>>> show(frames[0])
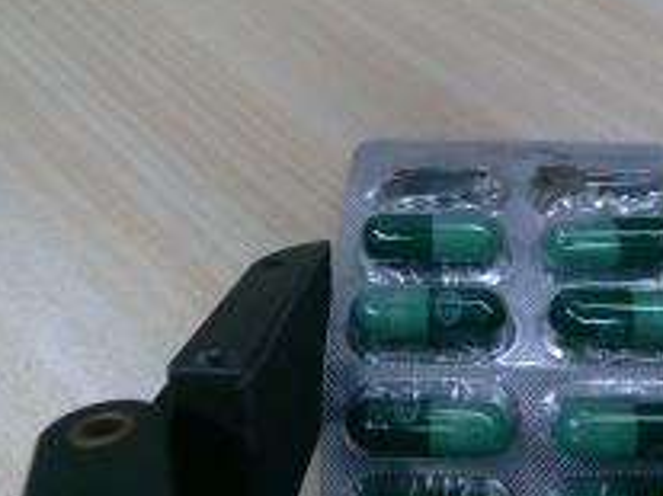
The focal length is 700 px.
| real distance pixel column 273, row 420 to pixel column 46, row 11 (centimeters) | 10.8 |
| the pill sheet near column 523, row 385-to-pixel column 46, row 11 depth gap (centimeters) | 6.7 |
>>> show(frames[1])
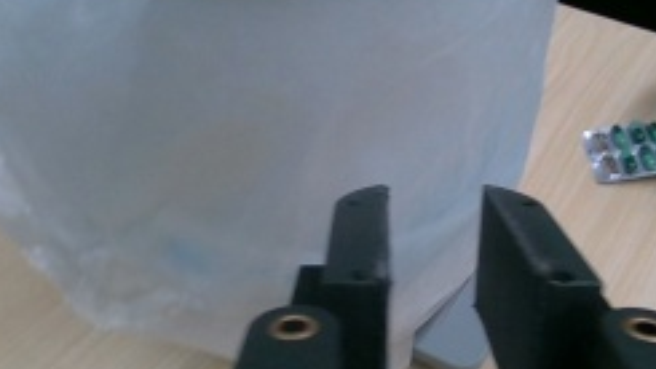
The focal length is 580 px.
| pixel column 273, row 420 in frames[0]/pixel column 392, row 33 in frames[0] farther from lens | pixel column 392, row 33 in frames[0] |
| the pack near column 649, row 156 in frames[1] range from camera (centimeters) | 39.2 |
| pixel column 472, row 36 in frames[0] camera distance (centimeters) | 12.7 |
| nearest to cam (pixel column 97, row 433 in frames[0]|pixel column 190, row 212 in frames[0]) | pixel column 97, row 433 in frames[0] |
